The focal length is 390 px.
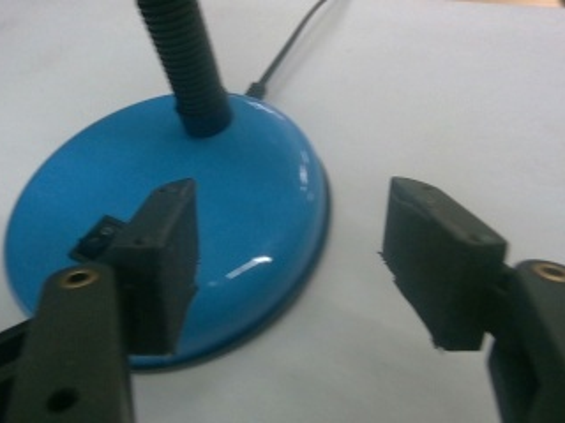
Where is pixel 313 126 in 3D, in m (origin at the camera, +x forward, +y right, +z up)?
(0.206, 0.016, 0.046)

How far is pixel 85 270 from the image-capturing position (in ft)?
0.221

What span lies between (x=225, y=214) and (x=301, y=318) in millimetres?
47

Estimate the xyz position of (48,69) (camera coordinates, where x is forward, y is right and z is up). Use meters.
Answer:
(0.283, -0.179, 0.109)

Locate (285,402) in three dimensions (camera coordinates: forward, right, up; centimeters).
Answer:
(12.3, 0.1, -6.2)

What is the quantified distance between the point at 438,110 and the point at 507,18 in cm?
10.5

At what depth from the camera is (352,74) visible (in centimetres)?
23.1

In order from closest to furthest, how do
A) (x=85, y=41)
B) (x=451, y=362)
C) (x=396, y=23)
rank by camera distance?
(x=451, y=362) → (x=396, y=23) → (x=85, y=41)

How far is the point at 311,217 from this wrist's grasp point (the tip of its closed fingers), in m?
0.031

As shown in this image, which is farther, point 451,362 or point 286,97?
point 286,97

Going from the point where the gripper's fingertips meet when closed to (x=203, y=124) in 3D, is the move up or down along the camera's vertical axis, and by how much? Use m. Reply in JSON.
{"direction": "up", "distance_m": 0.044}

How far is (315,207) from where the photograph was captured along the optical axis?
145mm

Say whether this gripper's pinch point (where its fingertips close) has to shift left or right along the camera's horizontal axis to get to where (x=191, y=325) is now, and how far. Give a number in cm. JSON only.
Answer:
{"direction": "left", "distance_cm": 3.3}

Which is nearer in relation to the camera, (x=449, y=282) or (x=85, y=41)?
(x=449, y=282)

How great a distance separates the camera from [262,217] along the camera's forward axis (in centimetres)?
14.1

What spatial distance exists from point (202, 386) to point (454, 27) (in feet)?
0.845

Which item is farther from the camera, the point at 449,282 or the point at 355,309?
the point at 355,309

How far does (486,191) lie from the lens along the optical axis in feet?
0.552

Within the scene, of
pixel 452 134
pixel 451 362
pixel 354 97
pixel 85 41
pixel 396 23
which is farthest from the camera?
pixel 85 41

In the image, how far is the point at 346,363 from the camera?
12.9 cm

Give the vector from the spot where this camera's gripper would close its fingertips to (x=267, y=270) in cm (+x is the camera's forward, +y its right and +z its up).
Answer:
(1.8, -0.9, -1.4)

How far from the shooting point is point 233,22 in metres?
0.291

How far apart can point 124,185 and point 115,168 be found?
0.013 meters

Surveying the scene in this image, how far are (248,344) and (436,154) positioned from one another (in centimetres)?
12.3

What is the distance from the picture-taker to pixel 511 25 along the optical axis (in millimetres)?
246

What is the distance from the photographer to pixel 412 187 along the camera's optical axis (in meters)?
0.094

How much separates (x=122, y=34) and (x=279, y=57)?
0.152 meters
